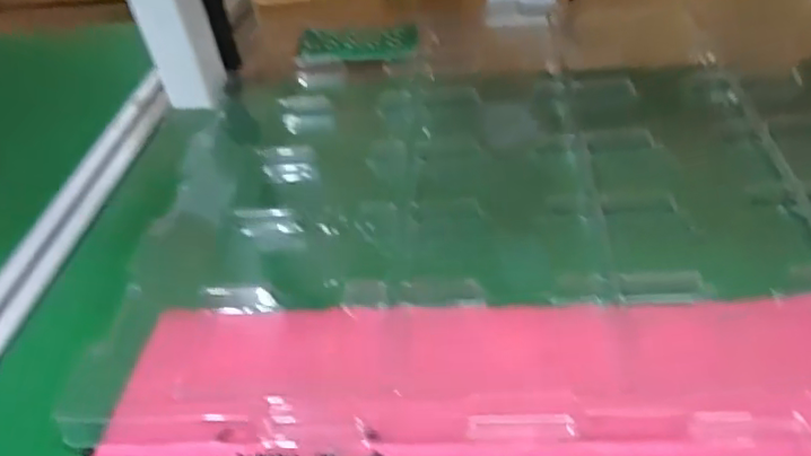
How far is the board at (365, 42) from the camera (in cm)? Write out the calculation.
Endpoints: (298, 45), (419, 39)
Real span ≈ 10.9 cm
Apparent span = √((419 − 298)² + (45 − 39)²) = 121 px
Focal length ≈ 700 px
Distance = focal length × real span / apparent span = 700 × 10.9 / 121 = 63.1 cm
